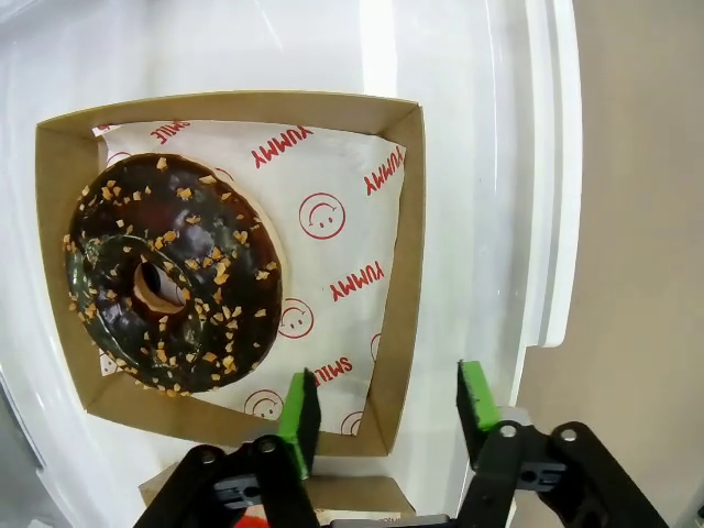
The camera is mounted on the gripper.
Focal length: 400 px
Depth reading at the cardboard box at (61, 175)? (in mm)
130 millimeters
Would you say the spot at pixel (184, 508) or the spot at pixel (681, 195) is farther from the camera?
The spot at pixel (681, 195)
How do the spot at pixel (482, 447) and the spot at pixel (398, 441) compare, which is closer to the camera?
The spot at pixel (482, 447)
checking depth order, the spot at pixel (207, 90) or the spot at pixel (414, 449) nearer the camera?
The spot at pixel (207, 90)
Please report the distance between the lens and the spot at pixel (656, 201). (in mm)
151 millimeters
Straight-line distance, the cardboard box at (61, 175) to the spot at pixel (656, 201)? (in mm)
267 millimeters
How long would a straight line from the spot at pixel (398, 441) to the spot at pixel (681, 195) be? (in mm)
191 millimeters
